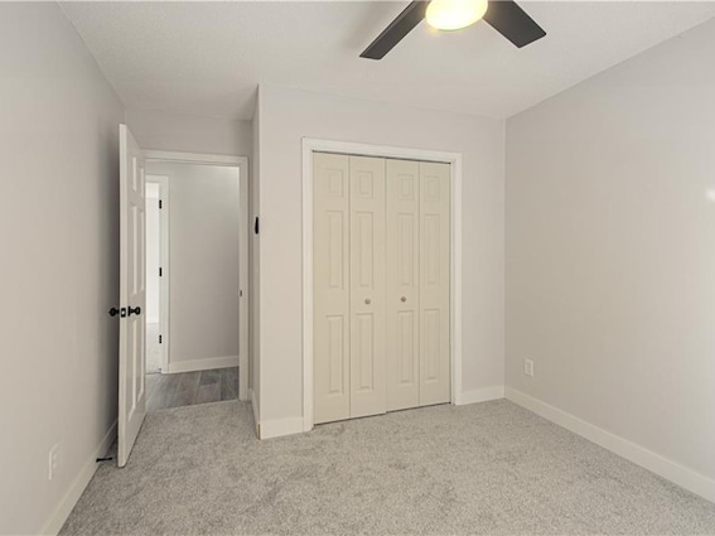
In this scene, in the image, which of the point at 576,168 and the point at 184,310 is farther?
the point at 184,310

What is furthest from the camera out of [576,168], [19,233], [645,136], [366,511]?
[576,168]

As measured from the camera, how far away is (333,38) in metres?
2.11

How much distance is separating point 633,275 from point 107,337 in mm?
3238

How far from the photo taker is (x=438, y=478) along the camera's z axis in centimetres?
213

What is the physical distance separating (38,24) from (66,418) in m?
1.72

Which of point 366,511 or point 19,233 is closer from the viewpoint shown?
point 19,233

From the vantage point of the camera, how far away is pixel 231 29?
2026 millimetres

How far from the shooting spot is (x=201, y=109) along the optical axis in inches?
123

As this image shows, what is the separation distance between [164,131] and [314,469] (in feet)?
8.98

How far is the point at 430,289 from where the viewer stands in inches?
126

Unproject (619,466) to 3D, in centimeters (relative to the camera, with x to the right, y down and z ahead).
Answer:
(152, 114, 224)

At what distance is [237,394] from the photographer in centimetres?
363

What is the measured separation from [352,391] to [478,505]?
1.25m

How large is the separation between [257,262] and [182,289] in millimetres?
2011

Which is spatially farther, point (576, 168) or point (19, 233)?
point (576, 168)

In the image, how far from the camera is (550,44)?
7.03 ft

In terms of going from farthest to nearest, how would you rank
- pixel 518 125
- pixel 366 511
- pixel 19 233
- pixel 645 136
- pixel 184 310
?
pixel 184 310
pixel 518 125
pixel 645 136
pixel 366 511
pixel 19 233

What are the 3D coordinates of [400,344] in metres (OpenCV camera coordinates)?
(0.34, 0.61, 3.13)

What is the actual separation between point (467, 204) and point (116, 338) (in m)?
2.77

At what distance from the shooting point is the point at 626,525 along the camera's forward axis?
1.75 metres

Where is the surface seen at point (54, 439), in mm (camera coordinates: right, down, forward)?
(-1330, 754, 1778)

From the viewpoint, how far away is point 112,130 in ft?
8.84
